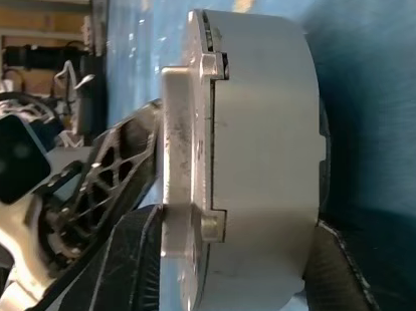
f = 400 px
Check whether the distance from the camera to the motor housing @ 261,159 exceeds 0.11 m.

no

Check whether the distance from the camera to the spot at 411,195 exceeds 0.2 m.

no

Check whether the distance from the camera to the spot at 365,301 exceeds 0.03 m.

yes

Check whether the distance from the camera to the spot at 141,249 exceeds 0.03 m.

yes

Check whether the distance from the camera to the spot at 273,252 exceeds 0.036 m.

yes

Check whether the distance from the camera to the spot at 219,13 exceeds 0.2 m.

no

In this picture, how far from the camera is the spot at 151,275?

Around 0.072 m.

